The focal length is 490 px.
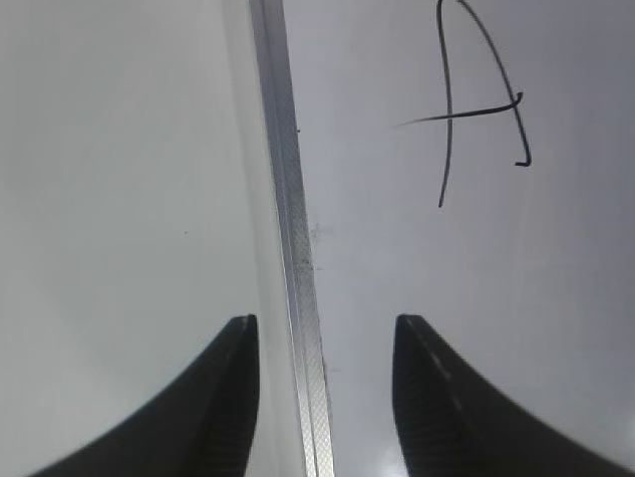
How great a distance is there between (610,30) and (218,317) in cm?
29.4

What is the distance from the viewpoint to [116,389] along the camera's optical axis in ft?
1.005

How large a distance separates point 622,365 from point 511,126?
174 millimetres

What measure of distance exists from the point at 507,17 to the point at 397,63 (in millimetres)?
70

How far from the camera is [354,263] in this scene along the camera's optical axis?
1.004 feet

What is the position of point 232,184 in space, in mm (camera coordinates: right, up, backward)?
(-51, 32, -292)

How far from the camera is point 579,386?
1.081 feet

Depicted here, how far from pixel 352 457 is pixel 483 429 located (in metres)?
0.275

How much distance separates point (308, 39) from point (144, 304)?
7.25 inches

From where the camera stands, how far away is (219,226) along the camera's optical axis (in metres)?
0.295

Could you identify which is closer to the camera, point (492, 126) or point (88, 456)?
point (88, 456)

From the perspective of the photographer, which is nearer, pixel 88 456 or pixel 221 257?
pixel 88 456

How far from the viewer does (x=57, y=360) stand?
0.988ft

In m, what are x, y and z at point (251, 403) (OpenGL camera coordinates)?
(-0.015, -0.036, -0.110)

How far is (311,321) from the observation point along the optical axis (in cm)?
30.9

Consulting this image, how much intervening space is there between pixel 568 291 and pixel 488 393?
0.270 metres

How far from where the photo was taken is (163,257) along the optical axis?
0.295 m

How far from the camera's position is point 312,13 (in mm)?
281

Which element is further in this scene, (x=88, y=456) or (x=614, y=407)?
(x=614, y=407)

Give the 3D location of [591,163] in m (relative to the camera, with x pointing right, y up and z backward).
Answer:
(0.170, 0.047, -0.308)

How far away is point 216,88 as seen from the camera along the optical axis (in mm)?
284
